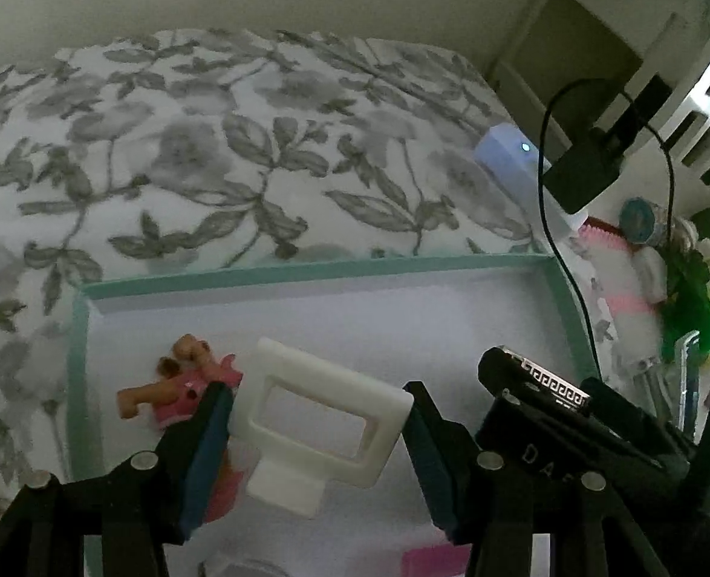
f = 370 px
The distance from the camera to the floral cloth at pixel (192, 151) minus the distance to the teal-rimmed tray at pixel (314, 270) comes out to 0.037 m.
From the lens, the pink block at pixel (436, 566) is about 0.149 m away.
Of the point at (119, 203) and the point at (509, 343), the one in front from the camera's view is the point at (119, 203).
The z-distance from the camera to the point at (627, 300) is 0.328 m.
